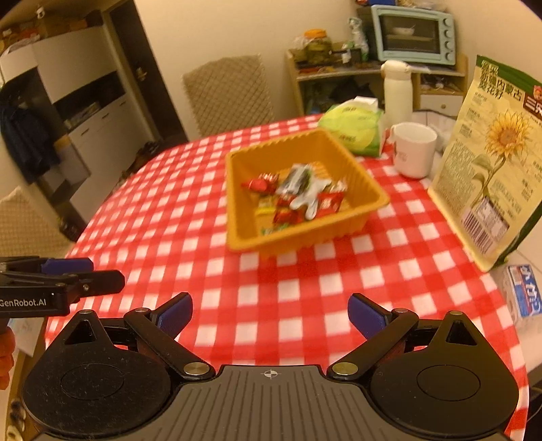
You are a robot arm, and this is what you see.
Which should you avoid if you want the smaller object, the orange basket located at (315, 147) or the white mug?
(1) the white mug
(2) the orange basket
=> 2
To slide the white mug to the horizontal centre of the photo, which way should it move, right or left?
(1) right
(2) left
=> 2
